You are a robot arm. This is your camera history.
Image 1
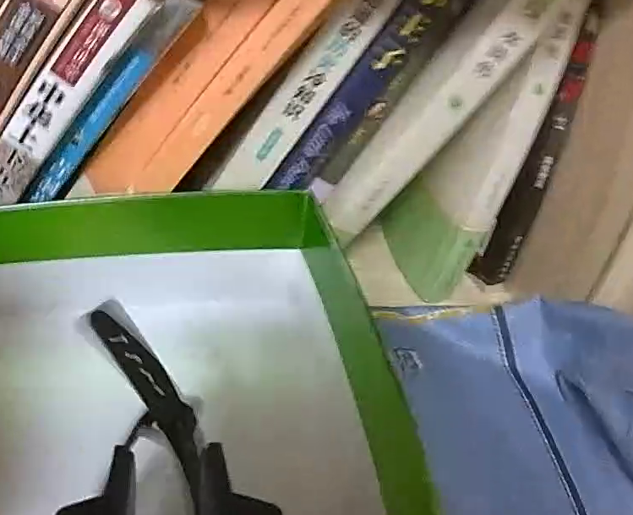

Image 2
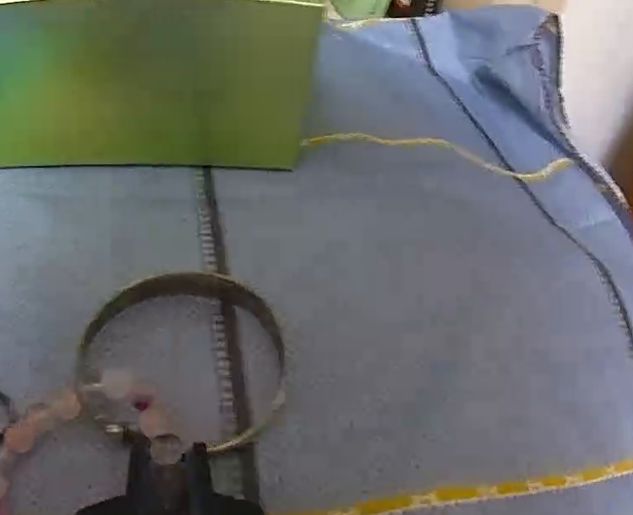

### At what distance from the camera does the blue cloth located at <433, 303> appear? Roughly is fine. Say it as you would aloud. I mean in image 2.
One hundred eighty-two millimetres

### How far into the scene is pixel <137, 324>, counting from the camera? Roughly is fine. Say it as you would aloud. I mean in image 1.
Two hundred sixty-seven millimetres

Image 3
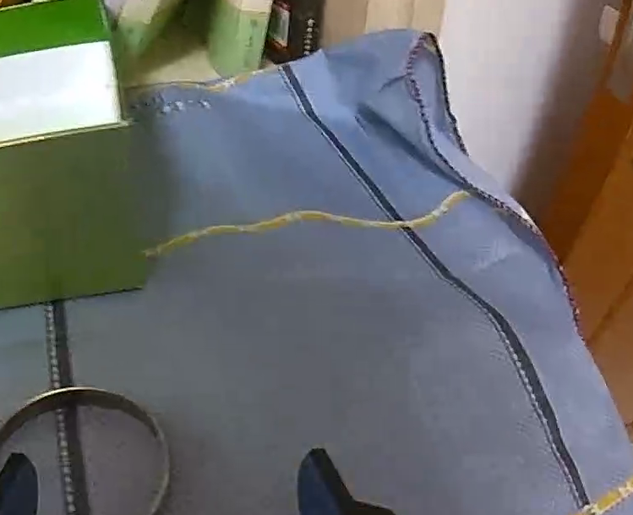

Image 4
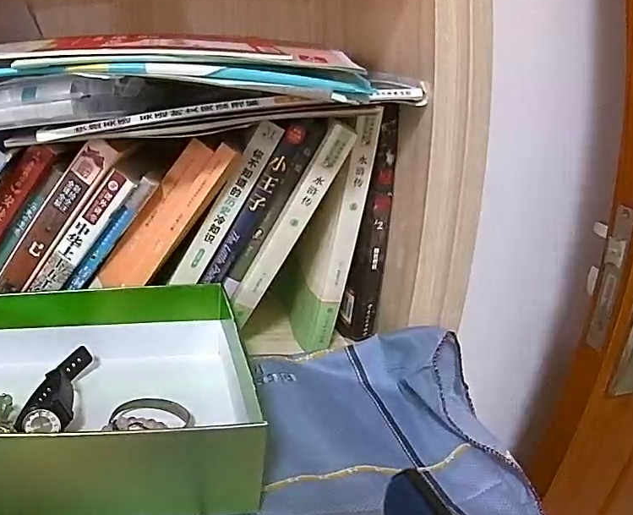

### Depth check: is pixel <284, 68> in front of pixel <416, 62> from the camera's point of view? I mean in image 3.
No

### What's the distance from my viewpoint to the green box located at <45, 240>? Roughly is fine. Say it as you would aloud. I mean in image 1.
Two hundred thirty-two millimetres

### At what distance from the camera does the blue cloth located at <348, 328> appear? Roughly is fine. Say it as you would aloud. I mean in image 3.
One hundred ninety-nine millimetres

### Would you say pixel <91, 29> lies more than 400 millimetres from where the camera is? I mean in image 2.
No

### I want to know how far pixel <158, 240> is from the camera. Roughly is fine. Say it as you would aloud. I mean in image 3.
Two hundred twenty millimetres

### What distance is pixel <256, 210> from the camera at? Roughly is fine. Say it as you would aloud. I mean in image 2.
One hundred ninety-six millimetres

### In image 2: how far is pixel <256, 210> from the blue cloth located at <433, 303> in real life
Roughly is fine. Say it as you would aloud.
Seventy-four millimetres

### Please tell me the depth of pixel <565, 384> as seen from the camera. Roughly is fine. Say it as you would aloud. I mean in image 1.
Two hundred eighty-one millimetres

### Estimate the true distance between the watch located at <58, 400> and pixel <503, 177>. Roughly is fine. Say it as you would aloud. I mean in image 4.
Four hundred fifty-one millimetres

